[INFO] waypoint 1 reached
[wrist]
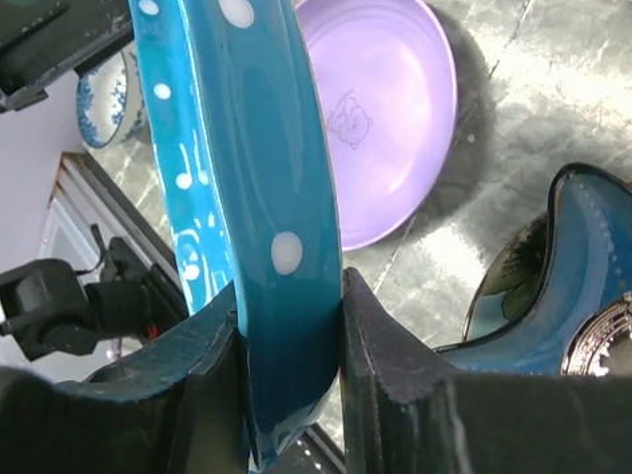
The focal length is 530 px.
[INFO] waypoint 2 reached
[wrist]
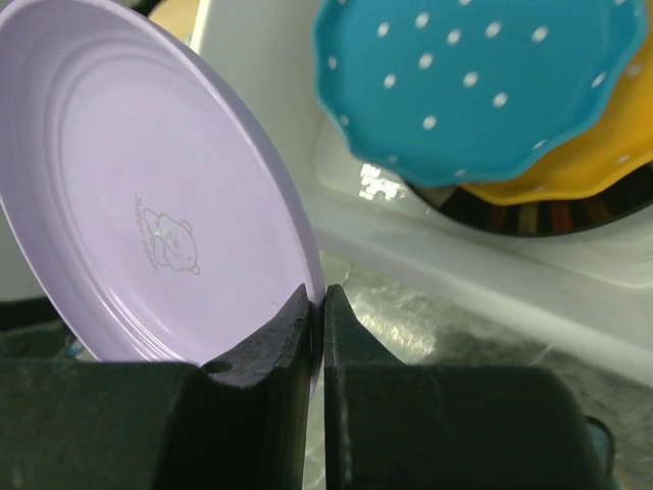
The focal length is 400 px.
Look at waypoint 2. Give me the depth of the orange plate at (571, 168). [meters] 0.248
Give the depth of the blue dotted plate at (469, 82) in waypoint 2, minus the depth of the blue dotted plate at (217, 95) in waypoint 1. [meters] 0.165
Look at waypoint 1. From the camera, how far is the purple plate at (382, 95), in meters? 0.382
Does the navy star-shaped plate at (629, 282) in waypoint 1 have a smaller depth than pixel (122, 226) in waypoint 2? no
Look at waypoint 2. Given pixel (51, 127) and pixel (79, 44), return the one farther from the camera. pixel (51, 127)
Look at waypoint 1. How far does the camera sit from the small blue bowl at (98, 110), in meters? 0.599
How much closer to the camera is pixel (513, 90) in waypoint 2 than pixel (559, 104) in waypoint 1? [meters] 0.055
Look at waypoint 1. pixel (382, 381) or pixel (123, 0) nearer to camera pixel (382, 381)
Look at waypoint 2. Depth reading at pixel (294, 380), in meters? 0.074
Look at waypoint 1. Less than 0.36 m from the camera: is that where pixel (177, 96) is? yes
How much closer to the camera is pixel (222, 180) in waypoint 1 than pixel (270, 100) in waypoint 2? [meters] 0.229
